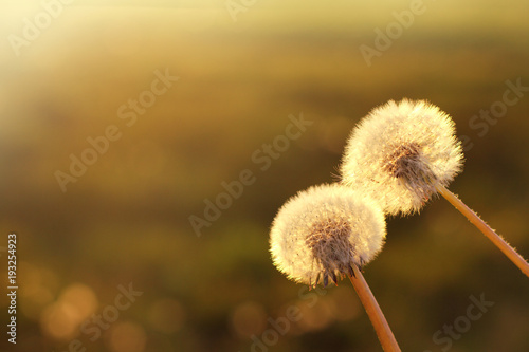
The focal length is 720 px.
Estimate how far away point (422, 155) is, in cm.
29.8
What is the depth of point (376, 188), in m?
0.299
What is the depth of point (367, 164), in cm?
29.8
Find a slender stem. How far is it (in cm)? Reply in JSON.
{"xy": [374, 312], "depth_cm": 24.9}
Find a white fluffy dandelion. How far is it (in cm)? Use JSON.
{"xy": [331, 243], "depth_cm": 27.5}
